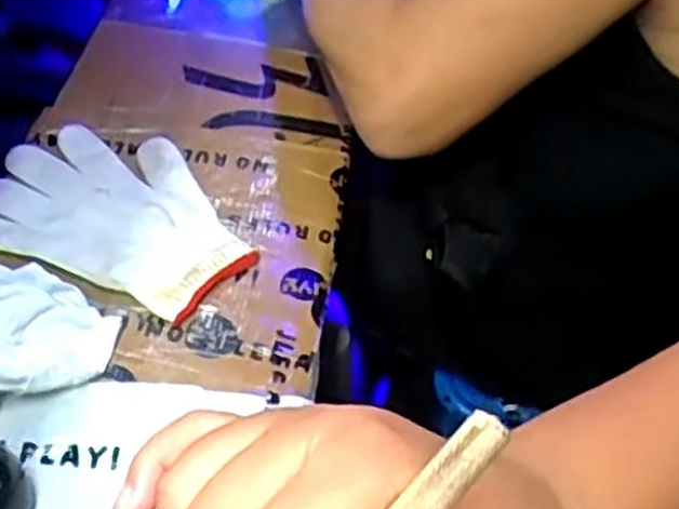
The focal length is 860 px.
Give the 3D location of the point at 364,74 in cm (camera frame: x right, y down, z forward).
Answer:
(1.7, -12.0, 57.1)

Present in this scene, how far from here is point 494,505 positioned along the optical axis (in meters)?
0.23

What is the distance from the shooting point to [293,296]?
58.9cm

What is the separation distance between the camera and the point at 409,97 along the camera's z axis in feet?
1.85

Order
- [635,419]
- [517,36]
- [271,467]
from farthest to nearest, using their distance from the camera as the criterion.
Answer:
[517,36]
[635,419]
[271,467]

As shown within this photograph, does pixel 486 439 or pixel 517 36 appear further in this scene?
pixel 517 36

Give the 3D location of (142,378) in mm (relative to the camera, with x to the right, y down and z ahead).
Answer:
(-122, 77, 527)

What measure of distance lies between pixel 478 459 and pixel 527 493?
0.06 m

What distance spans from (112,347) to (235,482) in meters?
0.34

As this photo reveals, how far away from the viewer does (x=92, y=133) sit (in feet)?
2.13

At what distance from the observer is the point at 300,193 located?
651mm

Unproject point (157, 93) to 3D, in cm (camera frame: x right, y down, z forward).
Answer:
(-15.1, -13.3, 70.6)

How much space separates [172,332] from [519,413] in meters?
0.41

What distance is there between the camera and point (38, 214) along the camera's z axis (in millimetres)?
602

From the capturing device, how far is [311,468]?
0.682 ft

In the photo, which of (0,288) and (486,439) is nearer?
(486,439)

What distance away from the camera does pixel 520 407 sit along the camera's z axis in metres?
0.82

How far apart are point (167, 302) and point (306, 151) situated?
186mm

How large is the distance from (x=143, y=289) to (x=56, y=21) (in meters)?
0.41

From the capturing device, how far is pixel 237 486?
0.21 meters

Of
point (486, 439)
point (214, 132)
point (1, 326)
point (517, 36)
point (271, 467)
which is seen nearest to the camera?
point (486, 439)

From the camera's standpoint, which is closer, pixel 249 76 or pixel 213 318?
pixel 213 318

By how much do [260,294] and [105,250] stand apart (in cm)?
11.0
